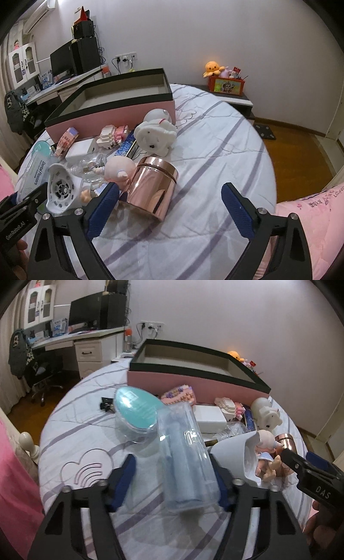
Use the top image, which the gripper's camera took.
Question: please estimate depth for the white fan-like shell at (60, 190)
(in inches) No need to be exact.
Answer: About 4 inches

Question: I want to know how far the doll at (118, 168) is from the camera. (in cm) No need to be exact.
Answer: About 13 centimetres

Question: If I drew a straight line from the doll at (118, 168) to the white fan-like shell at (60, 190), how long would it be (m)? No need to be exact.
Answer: About 0.08 metres

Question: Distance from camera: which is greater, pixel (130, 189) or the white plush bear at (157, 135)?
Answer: The white plush bear at (157, 135)

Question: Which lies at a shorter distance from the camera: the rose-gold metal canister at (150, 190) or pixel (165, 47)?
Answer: The rose-gold metal canister at (150, 190)

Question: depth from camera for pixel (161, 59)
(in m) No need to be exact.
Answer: About 1.12 metres

